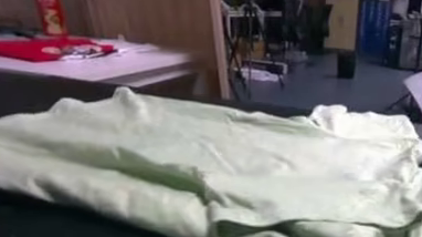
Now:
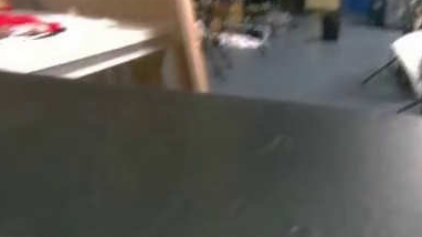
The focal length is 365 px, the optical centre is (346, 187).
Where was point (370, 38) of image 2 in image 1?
[384, 76]
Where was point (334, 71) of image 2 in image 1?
[348, 105]
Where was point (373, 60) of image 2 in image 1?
[387, 96]
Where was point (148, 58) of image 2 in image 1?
[182, 80]
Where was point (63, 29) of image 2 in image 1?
[114, 50]
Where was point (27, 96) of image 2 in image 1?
[90, 97]
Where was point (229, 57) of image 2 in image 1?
[250, 88]
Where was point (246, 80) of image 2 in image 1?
hidden
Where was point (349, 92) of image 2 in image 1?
hidden
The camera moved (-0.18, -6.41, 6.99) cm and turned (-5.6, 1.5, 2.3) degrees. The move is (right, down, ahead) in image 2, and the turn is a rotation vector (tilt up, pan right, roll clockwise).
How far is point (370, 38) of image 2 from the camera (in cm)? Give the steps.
In image 1: (384, 76)
Lens distortion: small
With the camera's turn undone = (384, 76) rotated by (5.6, -1.5, -2.3) degrees = (370, 35)
Parallax in y = 35 - 38 = -3 px, too small to triangulate
Estimated depth ≈ 503.8 cm
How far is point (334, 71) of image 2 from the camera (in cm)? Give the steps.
In image 1: (348, 105)
Lens distortion: small
With the camera's turn undone = (348, 105) rotated by (5.6, -1.5, -2.3) degrees = (334, 67)
Parallax in y = 67 - 71 = -4 px, too small to triangulate
Estimated depth ≈ 359.6 cm
